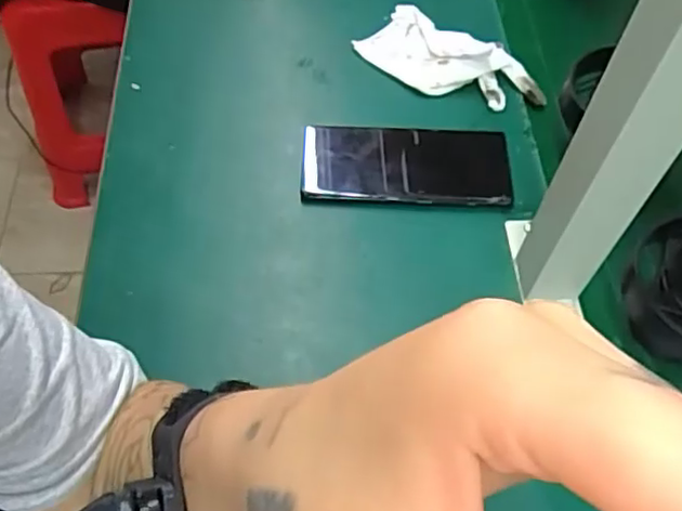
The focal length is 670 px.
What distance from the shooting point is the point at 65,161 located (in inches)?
48.80

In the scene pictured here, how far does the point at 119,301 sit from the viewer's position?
46.1 centimetres

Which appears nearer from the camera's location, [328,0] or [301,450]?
[301,450]

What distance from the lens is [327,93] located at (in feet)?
1.837

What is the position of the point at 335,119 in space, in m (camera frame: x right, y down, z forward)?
(-0.005, -0.111, 0.546)

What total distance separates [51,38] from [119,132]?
0.604 m

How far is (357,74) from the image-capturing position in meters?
0.574

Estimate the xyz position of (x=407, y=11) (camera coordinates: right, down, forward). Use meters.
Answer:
(0.060, -0.221, 0.606)

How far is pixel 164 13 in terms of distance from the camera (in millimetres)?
623

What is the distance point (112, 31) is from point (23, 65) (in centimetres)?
15.9

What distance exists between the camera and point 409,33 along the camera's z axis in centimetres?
59.5

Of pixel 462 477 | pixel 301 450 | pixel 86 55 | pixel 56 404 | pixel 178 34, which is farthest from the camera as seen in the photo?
pixel 86 55

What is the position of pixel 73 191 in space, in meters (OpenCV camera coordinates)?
(-0.521, -0.125, 1.302)

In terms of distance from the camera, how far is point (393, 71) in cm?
57.9

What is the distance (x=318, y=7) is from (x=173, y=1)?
5.42 inches

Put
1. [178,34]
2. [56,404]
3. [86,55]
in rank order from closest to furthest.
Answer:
[56,404]
[178,34]
[86,55]

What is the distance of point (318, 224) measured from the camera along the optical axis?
501mm

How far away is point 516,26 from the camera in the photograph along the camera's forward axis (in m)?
0.700

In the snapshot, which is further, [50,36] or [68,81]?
[68,81]

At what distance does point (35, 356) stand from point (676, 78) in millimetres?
300

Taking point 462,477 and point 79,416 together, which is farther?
point 79,416

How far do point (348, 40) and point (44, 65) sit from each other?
26.22 inches

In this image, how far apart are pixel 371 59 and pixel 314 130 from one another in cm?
9.7
